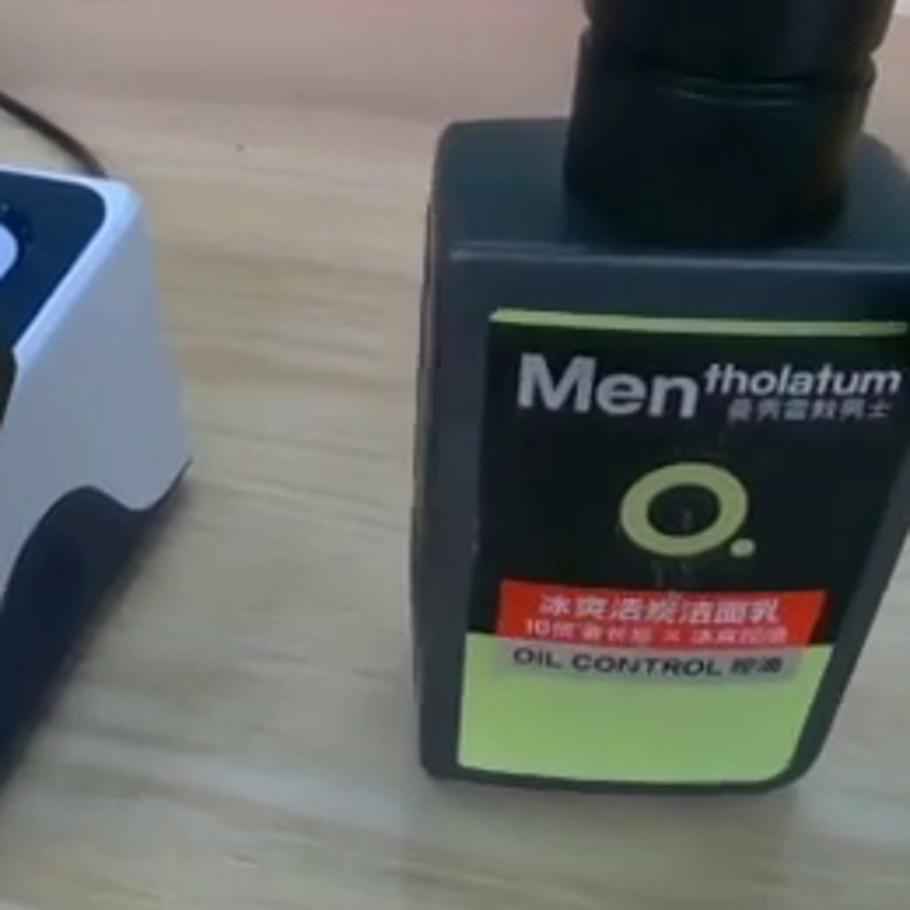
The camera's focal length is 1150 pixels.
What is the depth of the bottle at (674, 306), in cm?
12.8
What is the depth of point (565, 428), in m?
0.136
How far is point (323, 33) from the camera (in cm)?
43.9
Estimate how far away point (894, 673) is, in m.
0.203
